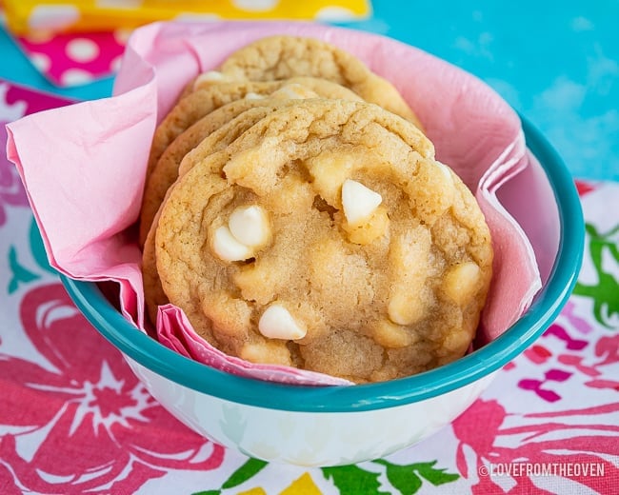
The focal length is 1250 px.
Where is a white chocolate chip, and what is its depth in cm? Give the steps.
Location: (279, 324)
Edges: (261, 316), (304, 335)
Apparent span = sqrt((304 - 261)^2 + (335 - 316)^2) = 47 px
Actual span: about 1.1 cm
Distance = focal length * actual span / apparent span = 1250 * 1.1 / 47 = 29.3 cm
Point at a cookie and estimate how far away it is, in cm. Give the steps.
Location: (328, 245)
Edges: (159, 216), (490, 273)
Apparent span = sqrt((490 - 159)^2 + (273 - 216)^2) = 336 px
Actual span: about 8.1 cm
Distance = focal length * actual span / apparent span = 1250 * 8.1 / 336 = 30.1 cm
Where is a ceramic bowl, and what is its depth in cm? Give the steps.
Location: (356, 405)
Edges: (177, 416), (562, 306)
Apparent span = sqrt((562 - 177)^2 + (416 - 306)^2) = 400 px
Actual span: about 9.2 cm
Distance = focal length * actual span / apparent span = 1250 * 9.2 / 400 = 28.8 cm
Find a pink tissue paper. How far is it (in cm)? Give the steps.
Location: (148, 87)
Edges: (10, 159), (544, 174)
Apparent span = sqrt((544 - 10)^2 + (174 - 159)^2) = 534 px
Actual span: about 13.7 cm
Distance = focal length * actual span / apparent span = 1250 * 13.7 / 534 = 32.1 cm
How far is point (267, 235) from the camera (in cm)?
29.8
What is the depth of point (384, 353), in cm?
30.8
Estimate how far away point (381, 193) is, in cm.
30.0
